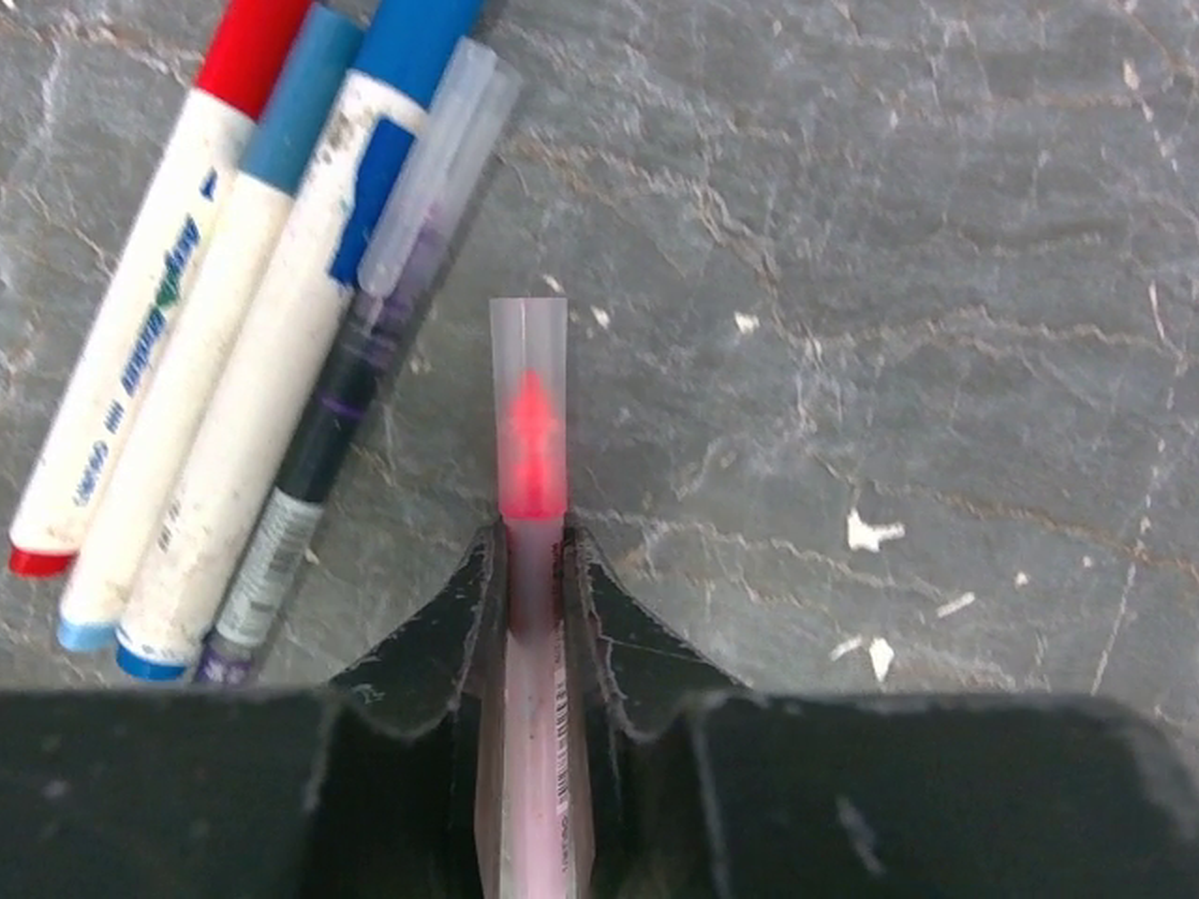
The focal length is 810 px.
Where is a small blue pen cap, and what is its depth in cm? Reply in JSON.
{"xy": [326, 45], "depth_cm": 13.3}
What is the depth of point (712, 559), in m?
0.154
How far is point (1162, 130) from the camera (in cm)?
14.1
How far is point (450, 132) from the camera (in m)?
0.133
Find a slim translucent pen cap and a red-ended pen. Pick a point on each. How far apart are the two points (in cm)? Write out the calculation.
Slim translucent pen cap: pixel (525, 319), depth ≈ 14.3 cm
Red-ended pen: pixel (167, 242), depth ≈ 13.8 cm
Gap across the image ≈ 6.2 cm
Depth gap = 14.3 − 13.8 = 0.5 cm
Distance = √(gap across the image² + depth gap²) = √(6.2² + 0.5²) = 6.2 cm
